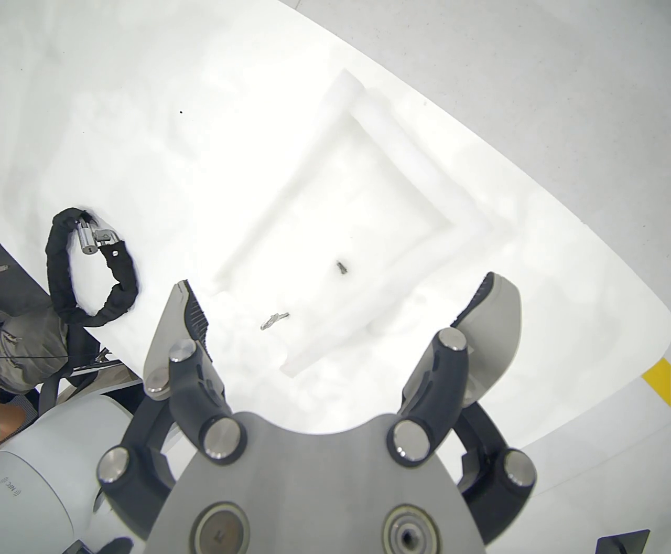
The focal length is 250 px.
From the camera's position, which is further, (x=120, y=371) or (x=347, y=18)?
(x=120, y=371)

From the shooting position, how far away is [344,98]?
0.22 m

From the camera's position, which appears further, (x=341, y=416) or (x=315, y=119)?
(x=341, y=416)

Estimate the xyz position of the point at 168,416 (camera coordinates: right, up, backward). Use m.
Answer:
(-0.050, -0.049, -0.080)

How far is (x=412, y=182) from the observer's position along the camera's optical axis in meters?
0.20

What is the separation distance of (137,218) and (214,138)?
0.17 meters

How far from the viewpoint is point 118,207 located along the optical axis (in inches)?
13.38

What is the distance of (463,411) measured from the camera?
0.08 meters

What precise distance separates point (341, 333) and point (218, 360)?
215 mm

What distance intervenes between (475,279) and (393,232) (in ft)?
0.31

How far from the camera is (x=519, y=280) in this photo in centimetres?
22.6

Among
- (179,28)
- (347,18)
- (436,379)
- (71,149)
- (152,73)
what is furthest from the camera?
(71,149)

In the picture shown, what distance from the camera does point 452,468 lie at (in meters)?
0.32

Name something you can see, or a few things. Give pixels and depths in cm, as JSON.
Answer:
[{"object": "key", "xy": [273, 319], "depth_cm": 31.4}, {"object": "tray", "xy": [397, 151], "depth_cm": 18.9}, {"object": "lock", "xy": [90, 241], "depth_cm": 32.9}]

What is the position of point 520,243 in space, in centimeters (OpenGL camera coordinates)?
(17.9, 2.2, -21.5)

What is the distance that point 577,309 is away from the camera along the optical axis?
0.716 feet

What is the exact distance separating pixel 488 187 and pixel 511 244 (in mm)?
56

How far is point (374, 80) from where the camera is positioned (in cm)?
20.9
